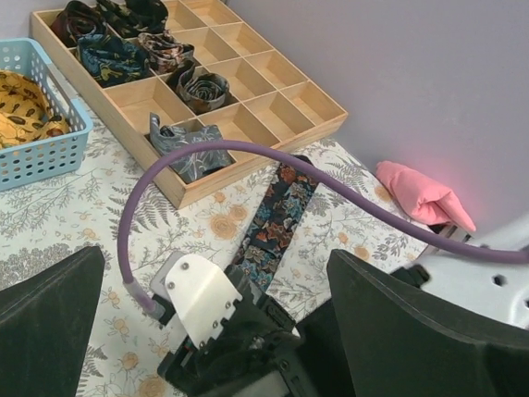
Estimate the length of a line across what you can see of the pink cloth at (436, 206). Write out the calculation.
Actual span ≈ 20.1 cm
Edges: (376, 175), (473, 225)
Span in pixels = √((473 − 376)² + (225 − 175)²) = 109 px
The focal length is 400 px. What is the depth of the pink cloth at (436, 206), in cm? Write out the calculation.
Distance = focal length × actual span ÷ span in pixels = 400 × 20.1 ÷ 109 = 73.8 cm
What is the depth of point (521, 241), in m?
0.22
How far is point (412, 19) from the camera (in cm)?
71.0
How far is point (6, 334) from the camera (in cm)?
8.2
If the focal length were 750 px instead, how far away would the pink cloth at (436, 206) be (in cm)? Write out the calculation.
Distance = focal length × actual span ÷ span in pixels = 750 × 20.1 ÷ 109 = 138.3 cm
